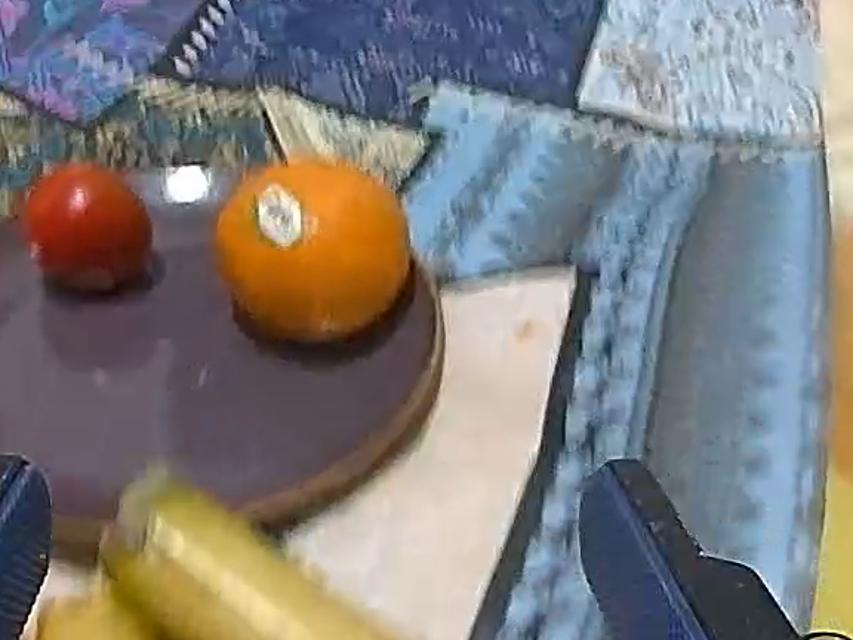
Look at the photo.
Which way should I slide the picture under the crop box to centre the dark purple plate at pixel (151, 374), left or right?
right
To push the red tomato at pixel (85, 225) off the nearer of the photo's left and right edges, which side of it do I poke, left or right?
right
